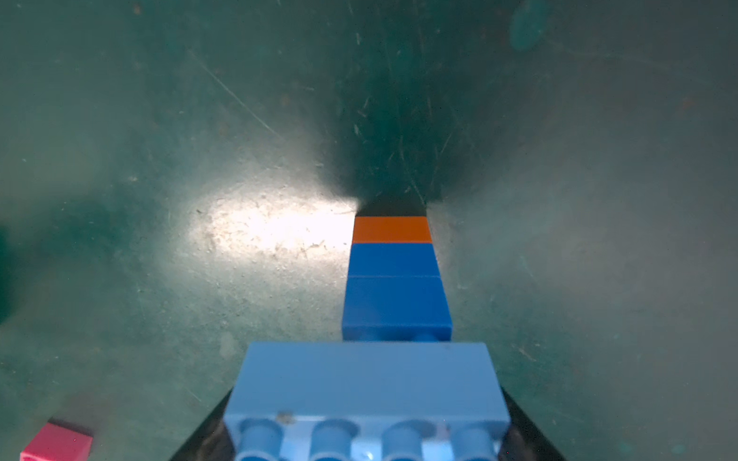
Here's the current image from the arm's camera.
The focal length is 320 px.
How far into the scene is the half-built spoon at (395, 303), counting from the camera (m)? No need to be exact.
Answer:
0.10 metres.
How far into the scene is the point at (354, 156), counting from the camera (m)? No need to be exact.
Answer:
0.13 metres.
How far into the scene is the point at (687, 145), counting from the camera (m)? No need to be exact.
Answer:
0.13 metres.
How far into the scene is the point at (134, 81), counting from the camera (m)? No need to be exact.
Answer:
0.12 metres.
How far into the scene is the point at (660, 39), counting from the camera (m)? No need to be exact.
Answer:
0.11 metres.
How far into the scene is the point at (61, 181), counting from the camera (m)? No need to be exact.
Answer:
0.14 metres.
